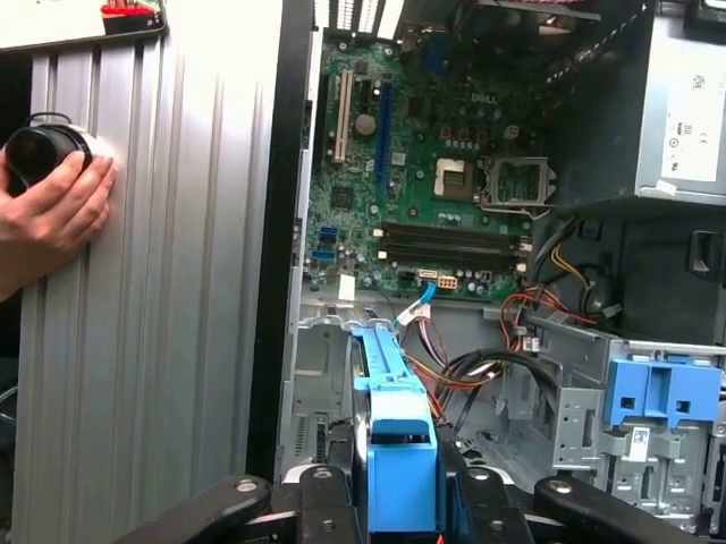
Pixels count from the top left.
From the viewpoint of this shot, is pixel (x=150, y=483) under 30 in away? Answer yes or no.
Yes.
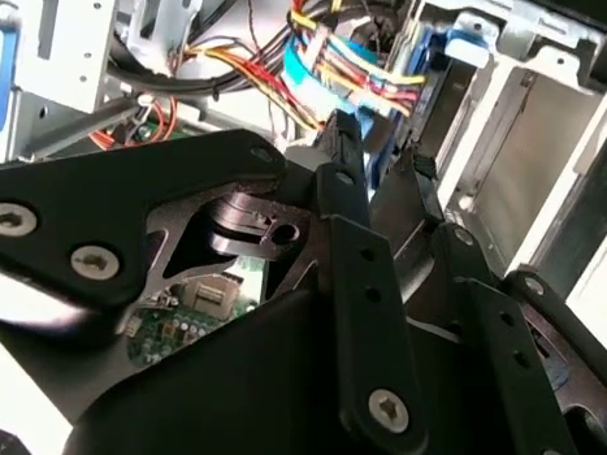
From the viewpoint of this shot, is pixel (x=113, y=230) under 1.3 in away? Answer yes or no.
No.
